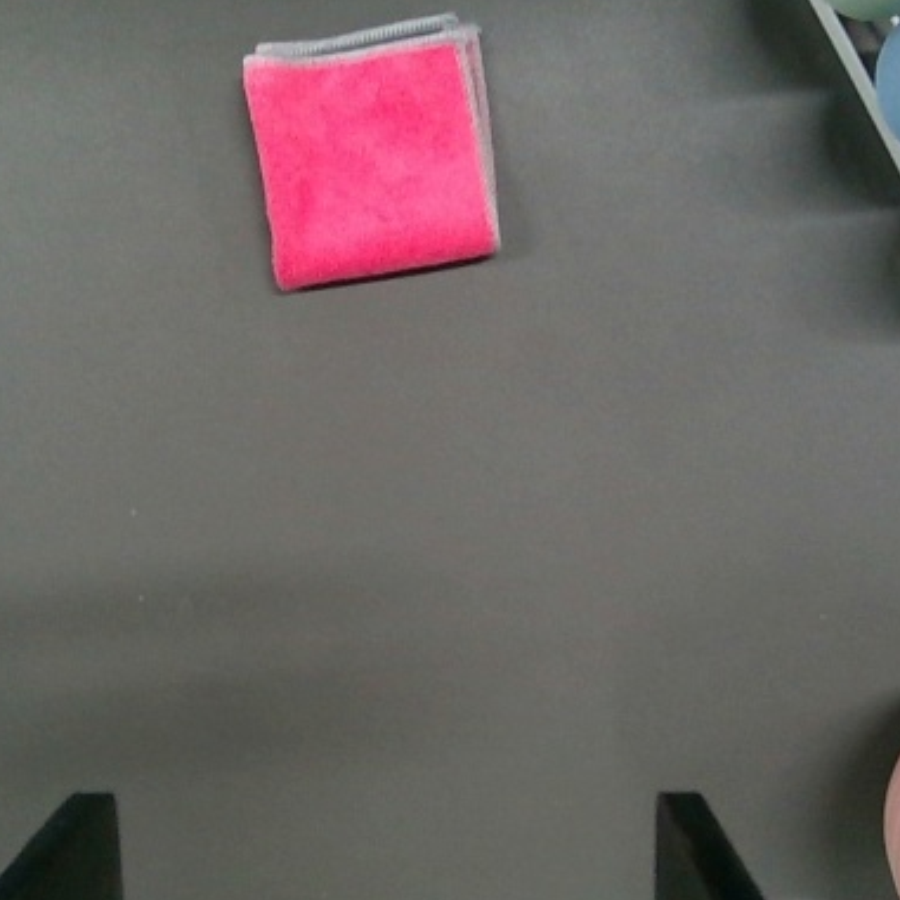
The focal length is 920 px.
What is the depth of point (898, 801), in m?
0.521
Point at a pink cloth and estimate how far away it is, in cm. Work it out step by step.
Position in the image: (372, 126)
Edge pixels: (357, 34), (395, 269)
Size in the image = √((395 − 357)² + (269 − 34)²) = 238 px
Actual size ≈ 12.1 cm
Distance from the camera = focal length × actual size / size in the image = 920 × 12.1 / 238 = 46.8 cm
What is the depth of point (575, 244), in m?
0.498
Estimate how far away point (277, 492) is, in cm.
53.0
